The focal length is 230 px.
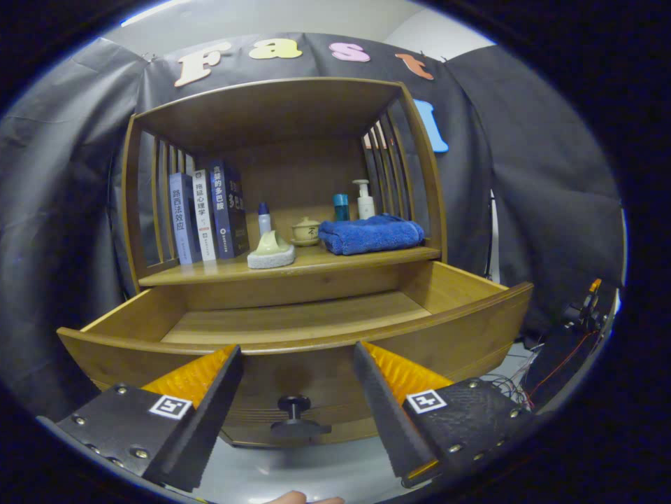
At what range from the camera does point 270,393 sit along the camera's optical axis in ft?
0.497

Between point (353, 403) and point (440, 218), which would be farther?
point (440, 218)

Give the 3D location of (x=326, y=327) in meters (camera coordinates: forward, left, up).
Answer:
(0.362, 0.013, -0.144)

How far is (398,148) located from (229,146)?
481 mm

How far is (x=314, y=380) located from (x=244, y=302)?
0.331 meters

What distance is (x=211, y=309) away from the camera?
432 mm

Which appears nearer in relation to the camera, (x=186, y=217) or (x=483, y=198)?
(x=186, y=217)

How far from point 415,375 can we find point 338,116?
2.014 feet

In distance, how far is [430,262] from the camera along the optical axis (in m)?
0.377

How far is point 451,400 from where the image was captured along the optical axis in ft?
0.215

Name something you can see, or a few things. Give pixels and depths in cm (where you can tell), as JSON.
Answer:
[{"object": "drawer", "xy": [292, 329], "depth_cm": 35.8}, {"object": "knob", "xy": [293, 404]}]

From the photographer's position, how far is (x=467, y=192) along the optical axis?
2.825ft

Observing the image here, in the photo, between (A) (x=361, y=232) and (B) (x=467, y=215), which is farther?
(B) (x=467, y=215)

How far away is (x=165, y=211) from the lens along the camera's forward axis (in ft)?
1.361

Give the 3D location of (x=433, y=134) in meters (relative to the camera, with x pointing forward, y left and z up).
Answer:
(0.783, -0.435, 0.560)

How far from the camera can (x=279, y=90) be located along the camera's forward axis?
33.4 cm

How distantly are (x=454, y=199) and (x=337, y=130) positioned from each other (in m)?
0.571

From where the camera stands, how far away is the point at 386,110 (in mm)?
435
